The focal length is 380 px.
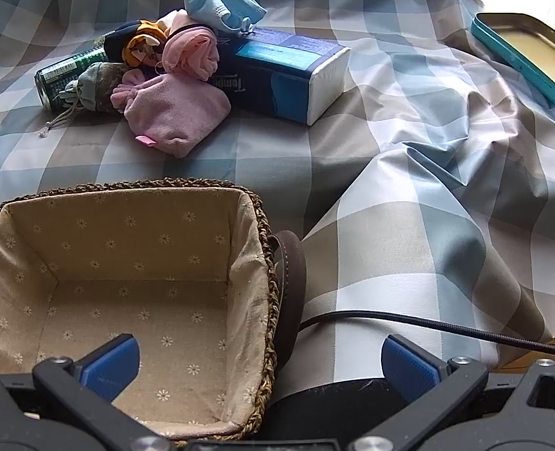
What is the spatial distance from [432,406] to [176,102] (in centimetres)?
29.6

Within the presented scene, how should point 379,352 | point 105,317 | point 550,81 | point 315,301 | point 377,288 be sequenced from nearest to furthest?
1. point 379,352
2. point 377,288
3. point 315,301
4. point 105,317
5. point 550,81

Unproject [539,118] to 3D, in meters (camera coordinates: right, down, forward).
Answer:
(0.328, -0.138, 0.382)

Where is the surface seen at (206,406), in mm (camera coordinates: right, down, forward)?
(-52, 133, 257)

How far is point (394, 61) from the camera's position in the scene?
46.2cm

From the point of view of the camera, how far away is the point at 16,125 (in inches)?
14.41

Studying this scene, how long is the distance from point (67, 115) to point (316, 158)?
0.929ft

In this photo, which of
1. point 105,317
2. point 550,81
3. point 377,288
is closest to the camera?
point 377,288

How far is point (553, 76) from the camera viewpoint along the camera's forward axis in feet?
1.543

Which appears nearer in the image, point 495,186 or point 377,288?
point 377,288

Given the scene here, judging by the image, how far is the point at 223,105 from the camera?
0.336 m

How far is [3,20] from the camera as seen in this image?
50.4 cm

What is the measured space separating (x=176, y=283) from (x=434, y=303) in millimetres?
218

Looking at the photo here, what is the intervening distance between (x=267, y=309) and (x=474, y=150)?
0.257m

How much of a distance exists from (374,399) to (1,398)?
161 mm

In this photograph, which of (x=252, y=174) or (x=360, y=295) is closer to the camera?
(x=360, y=295)

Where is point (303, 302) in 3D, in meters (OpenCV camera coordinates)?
(0.014, 0.041, 0.203)

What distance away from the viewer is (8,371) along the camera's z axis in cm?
23.3

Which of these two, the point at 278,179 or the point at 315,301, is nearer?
the point at 315,301

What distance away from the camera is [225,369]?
0.278 metres

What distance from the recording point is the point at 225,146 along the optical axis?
1.077ft

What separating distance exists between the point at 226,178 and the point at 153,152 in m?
0.073

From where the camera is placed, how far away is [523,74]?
0.463 meters
